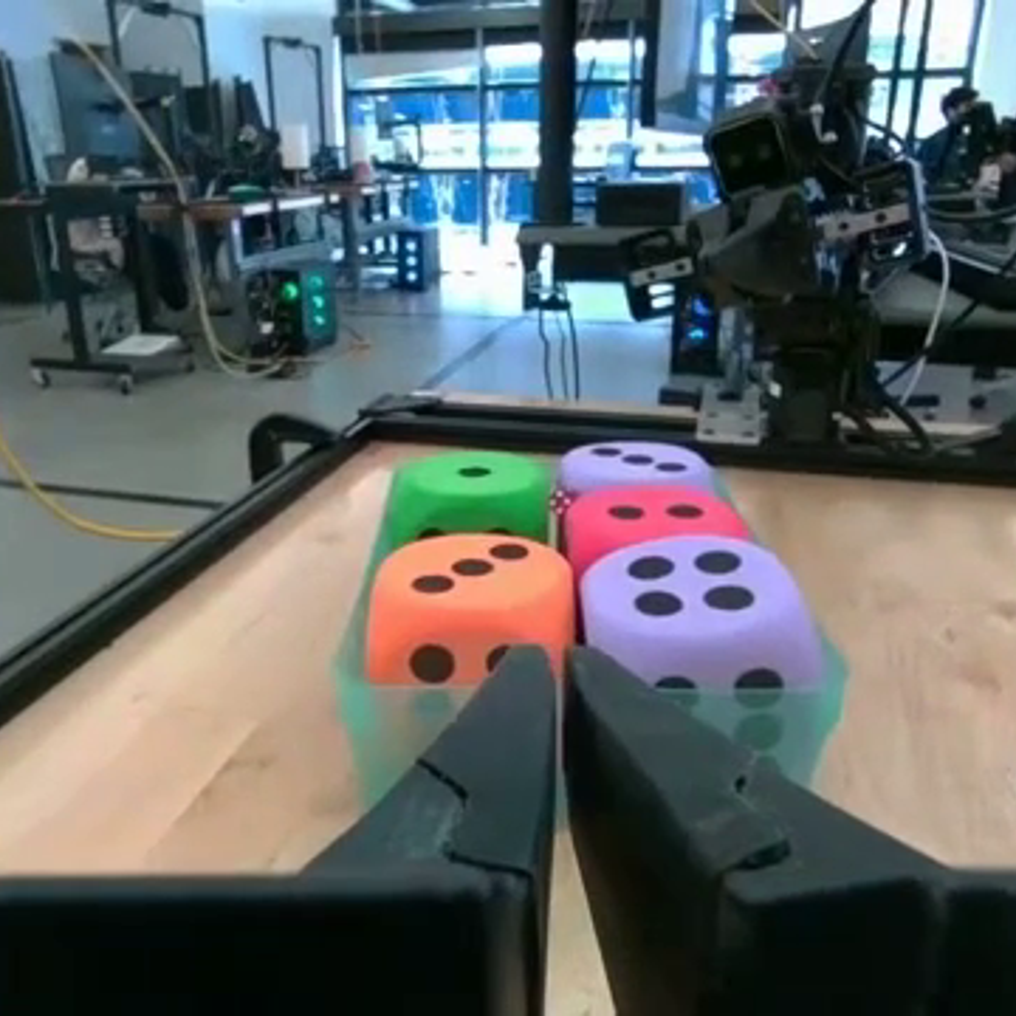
Question: Grasp planning: width of the purple die near (695, 611) (inches)? Roughly is fine. Return JSON.
Answer: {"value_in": 3}

Question: closer to camera: the red die near (619, 517) or the big dice near (469, 596)? Return JSON.
Answer: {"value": "big dice"}

Question: What's the depth to the green die near (464, 492) (inches)? Roughly is fine. Return JSON.
Answer: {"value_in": 18}

